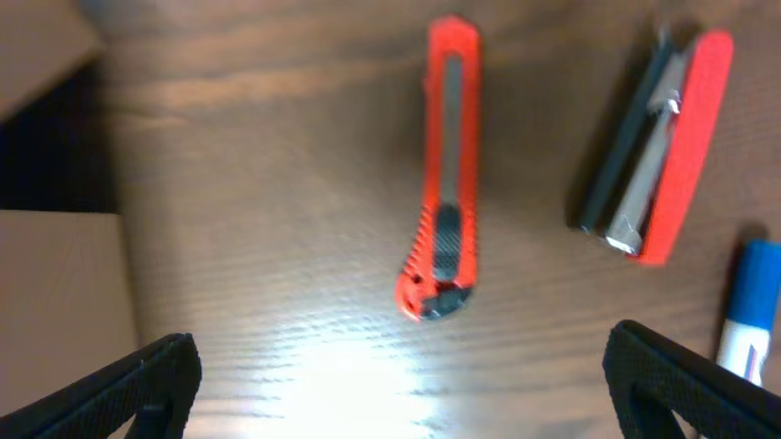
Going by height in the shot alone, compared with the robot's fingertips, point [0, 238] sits higher.
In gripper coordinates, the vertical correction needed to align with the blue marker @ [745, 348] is 5.2 centimetres down.
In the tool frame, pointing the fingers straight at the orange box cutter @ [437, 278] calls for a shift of 2.4 centimetres right and 3.5 centimetres down.
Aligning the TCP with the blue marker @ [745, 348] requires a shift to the right.
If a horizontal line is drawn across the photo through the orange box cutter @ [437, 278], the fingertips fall below it.
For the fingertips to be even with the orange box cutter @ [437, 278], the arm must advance 9.0 centimetres.
